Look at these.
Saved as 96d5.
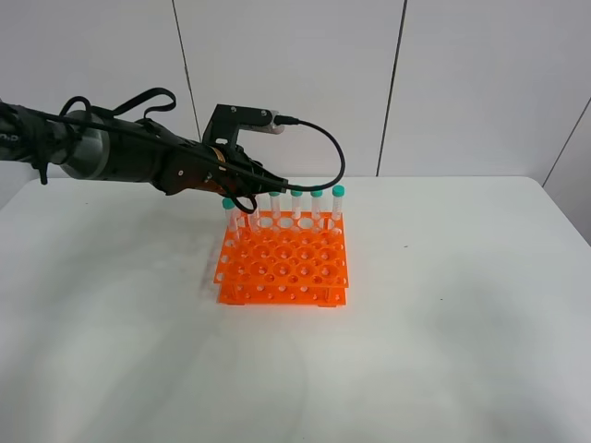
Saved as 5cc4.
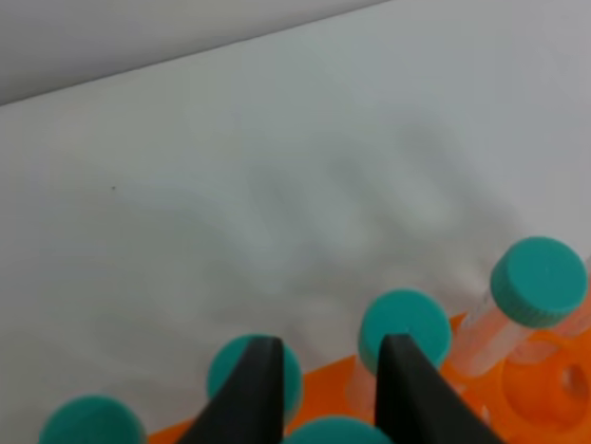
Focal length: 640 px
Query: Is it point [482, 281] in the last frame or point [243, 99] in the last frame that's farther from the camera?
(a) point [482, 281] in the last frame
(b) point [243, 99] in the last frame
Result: b
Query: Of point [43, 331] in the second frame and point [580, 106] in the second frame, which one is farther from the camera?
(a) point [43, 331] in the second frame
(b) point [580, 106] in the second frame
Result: b
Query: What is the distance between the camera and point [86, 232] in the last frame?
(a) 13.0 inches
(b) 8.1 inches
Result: a
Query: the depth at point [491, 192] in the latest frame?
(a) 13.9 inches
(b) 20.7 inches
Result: a
